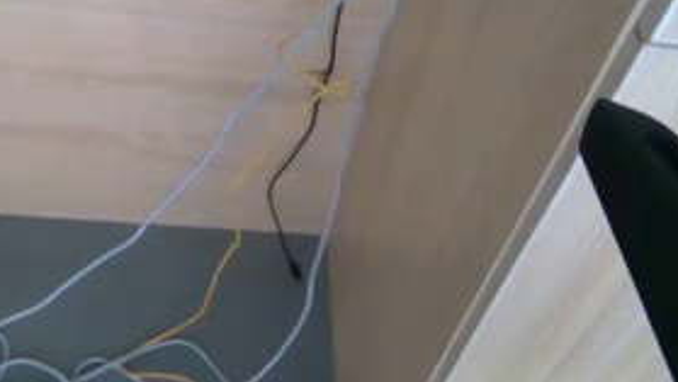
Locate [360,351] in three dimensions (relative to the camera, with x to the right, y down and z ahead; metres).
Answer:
(0.017, 0.145, 0.740)

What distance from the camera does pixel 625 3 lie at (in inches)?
13.12

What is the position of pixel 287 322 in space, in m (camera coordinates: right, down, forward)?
(-0.058, 0.143, 0.881)

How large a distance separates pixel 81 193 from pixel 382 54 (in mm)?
394

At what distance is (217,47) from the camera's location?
0.724 m

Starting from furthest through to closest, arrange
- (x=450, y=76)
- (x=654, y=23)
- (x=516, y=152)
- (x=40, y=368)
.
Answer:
(x=40, y=368) > (x=450, y=76) > (x=516, y=152) > (x=654, y=23)

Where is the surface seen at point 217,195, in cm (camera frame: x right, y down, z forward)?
(-13.8, 0.5, 89.0)

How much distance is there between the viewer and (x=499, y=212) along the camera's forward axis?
0.446 metres

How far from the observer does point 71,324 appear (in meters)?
0.840

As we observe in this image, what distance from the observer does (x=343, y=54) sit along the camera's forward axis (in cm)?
73.7

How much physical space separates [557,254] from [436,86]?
180 millimetres

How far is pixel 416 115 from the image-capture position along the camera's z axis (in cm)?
60.4

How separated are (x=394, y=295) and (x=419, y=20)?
0.213 m

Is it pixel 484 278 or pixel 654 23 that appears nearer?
pixel 654 23

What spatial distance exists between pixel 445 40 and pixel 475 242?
15.0 cm

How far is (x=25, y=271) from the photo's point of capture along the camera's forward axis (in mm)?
863

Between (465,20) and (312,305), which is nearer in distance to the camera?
(465,20)

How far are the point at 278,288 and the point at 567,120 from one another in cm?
56.5

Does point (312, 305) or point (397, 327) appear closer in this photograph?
point (397, 327)

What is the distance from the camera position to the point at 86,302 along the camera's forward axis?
85.6 centimetres

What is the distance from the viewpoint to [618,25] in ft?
1.111

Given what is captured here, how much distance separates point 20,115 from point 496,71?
1.731ft

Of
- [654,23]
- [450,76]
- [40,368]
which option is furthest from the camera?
[40,368]
